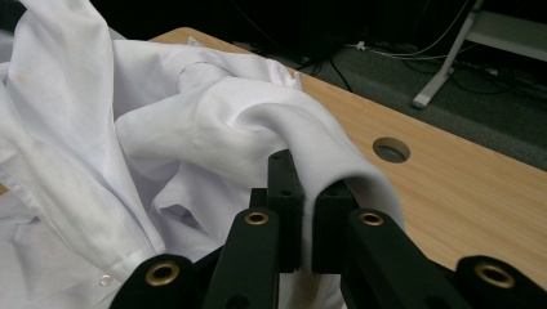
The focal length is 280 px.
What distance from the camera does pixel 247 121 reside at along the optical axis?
131mm

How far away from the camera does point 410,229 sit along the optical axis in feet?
0.985

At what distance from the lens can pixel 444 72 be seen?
1.566m

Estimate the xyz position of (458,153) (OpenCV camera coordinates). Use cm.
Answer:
(25.1, -0.1, 37.6)

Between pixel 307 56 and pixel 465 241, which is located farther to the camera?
pixel 307 56

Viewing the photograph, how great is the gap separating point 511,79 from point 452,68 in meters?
0.322

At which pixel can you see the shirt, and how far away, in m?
[284,129], 0.108 m

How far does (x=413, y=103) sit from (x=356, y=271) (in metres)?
1.571

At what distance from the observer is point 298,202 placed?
0.254 ft

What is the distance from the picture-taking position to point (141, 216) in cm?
18.5

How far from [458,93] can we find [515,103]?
0.277 m

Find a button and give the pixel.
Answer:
(105, 280)

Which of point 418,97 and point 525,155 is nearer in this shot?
point 525,155

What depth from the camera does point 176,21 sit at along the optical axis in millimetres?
1287

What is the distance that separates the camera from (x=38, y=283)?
262 mm

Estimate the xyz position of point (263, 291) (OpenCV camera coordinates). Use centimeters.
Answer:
(-0.2, 2.4, 4.9)

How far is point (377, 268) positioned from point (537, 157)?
1604mm

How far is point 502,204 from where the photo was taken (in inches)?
12.62

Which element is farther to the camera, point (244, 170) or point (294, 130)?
point (244, 170)
